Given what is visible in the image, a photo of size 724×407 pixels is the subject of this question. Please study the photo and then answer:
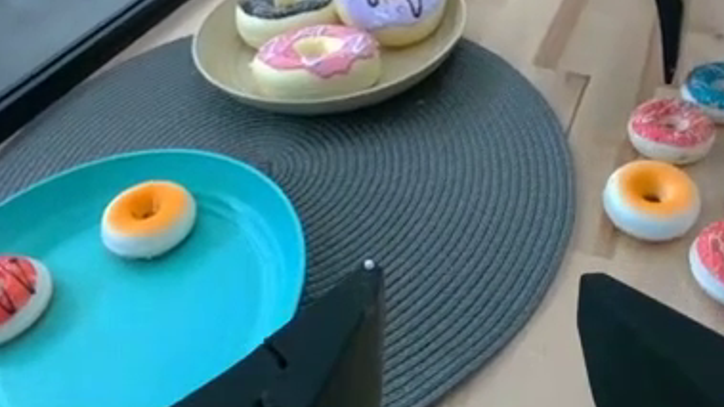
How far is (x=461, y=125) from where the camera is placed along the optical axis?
15.27 inches

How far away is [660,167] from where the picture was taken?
0.313 meters

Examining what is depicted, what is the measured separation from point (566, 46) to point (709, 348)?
0.400 metres

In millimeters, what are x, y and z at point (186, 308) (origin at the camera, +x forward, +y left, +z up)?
(317, 85, -51)

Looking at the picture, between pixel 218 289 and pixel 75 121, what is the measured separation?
206 mm

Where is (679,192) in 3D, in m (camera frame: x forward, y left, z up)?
(0.302, -0.163, 0.006)

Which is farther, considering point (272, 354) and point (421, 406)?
point (421, 406)

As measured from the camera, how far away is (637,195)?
0.305 meters

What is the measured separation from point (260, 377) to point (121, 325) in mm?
273

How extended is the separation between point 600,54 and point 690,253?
18.9 cm

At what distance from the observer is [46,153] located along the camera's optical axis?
42.9 cm

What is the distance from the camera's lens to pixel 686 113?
34.1cm

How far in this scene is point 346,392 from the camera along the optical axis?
73mm

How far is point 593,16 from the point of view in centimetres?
45.8

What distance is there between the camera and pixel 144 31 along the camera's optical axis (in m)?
0.532

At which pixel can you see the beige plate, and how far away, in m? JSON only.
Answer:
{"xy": [228, 54], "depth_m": 0.465}

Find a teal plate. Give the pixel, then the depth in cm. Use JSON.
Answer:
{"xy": [228, 249], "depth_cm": 33.9}

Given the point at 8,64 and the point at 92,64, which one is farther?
the point at 8,64

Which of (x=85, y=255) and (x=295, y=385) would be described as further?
(x=85, y=255)
